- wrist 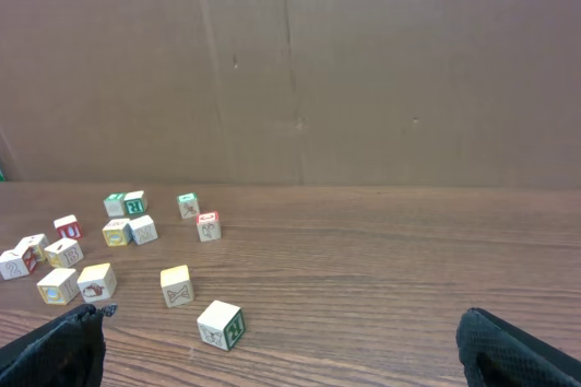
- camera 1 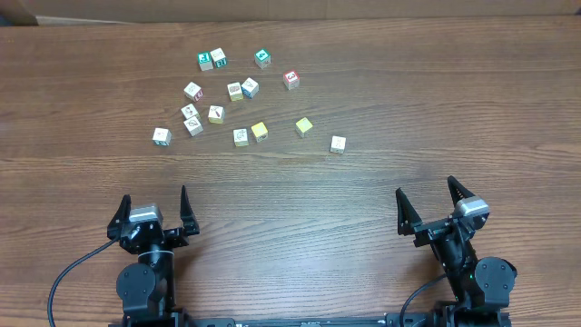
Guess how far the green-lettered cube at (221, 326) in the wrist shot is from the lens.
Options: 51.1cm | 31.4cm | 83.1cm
31.4cm
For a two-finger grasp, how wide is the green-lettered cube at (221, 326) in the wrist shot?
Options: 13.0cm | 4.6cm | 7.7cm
4.6cm
